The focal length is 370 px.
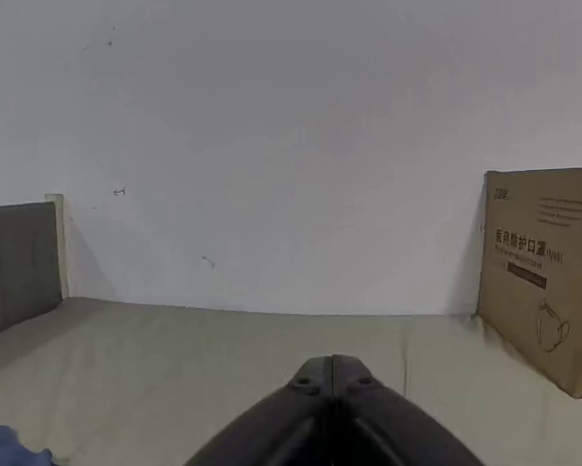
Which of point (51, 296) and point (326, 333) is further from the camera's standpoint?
point (51, 296)

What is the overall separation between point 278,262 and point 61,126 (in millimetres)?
963

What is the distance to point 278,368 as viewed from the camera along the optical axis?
32.12 inches

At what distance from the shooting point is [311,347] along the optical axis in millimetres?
930

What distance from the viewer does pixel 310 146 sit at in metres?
1.133

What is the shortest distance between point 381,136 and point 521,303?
66.1 centimetres

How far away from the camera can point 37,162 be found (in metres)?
1.206

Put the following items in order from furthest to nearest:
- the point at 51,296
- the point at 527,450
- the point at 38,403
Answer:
the point at 51,296, the point at 38,403, the point at 527,450

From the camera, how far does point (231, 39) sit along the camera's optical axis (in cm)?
110.2

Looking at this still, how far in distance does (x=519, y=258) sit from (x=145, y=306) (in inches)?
47.07

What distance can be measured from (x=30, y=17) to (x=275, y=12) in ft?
3.581

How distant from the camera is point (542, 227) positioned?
777 millimetres

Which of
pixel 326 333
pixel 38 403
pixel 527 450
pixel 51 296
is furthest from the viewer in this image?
pixel 51 296

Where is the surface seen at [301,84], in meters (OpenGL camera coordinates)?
(0.029, 0.475, -1.107)

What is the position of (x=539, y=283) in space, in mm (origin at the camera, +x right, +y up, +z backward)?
(619, -138, -776)

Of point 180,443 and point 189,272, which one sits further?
point 189,272

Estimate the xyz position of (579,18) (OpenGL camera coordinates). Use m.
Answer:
(1.109, 0.833, -0.952)

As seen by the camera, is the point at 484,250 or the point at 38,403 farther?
the point at 484,250

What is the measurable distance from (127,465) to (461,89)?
1.317m

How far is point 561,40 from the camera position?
98.4 centimetres

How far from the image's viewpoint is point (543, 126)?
105.2 cm

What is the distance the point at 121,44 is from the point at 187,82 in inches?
12.72

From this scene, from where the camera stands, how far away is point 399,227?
3.767ft
